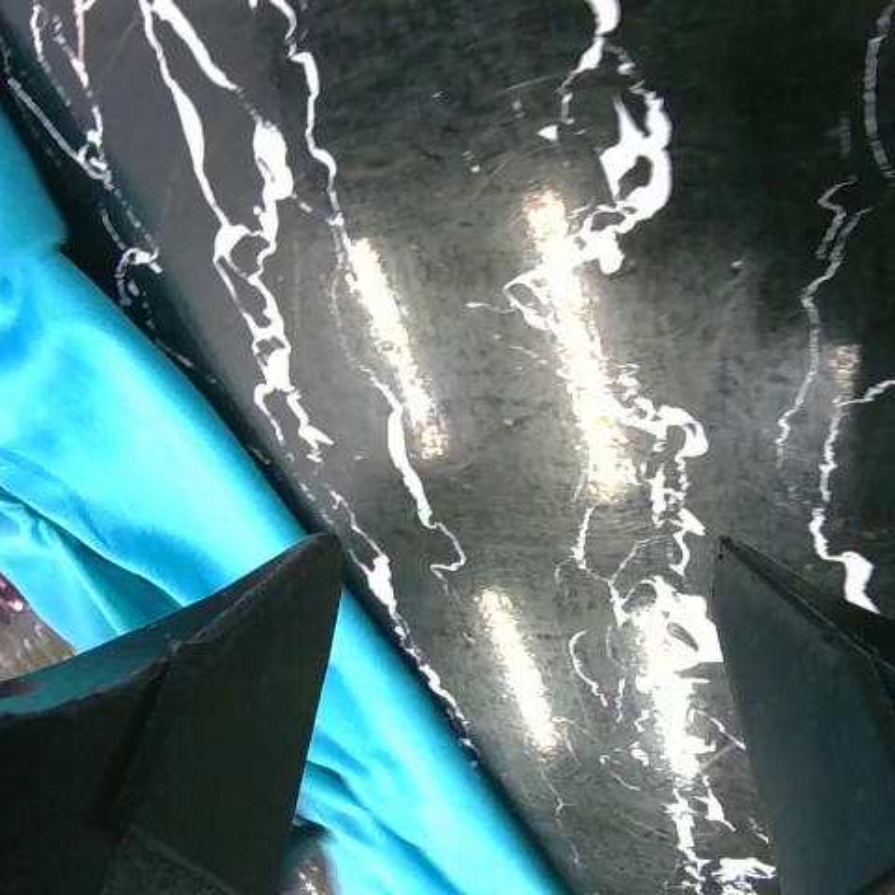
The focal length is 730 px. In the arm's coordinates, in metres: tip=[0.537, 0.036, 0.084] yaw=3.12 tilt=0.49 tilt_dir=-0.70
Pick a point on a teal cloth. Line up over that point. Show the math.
Teal cloth: pixel (101, 483)
Going straight down, the gripper lands at: (621, 397)
Error right in the picture ≈ -0.192 m
Error up in the picture ≈ -0.061 m
Picture right, in the arm's axes = (cos(yaw), sin(yaw)) = (cos(3.12), sin(3.12)) = (-1.000, 0.022)
Picture up, in the arm's axes = (-sin(yaw), cos(yaw)) = (-0.022, -1.000)
Move = error right * picture right + error up * picture up = -0.192 * (-1.000, 0.022) + (-0.061) * (-0.022, -1.000) = (0.193, 0.057) m
Target = tip + move = (0.537, 0.036) + (0.193, 0.057) = (0.730, 0.093) m
Distance to move = sqrt(0.193^2 + 0.057^2) = 0.201 m
Lined up already (within 0.02 m)? 0.201 >= 0.02, so no
